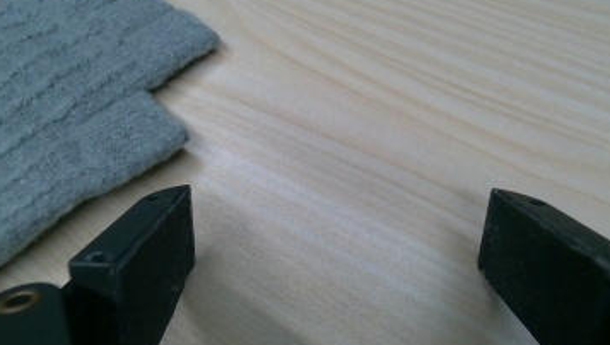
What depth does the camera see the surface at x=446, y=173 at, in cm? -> 11.8 cm.
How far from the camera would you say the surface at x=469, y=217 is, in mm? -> 110 mm.
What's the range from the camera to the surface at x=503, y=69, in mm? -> 140 mm.
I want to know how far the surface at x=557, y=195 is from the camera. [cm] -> 11.4 cm.
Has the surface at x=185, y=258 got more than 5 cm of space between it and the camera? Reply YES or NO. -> YES.
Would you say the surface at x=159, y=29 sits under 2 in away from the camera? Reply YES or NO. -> NO.
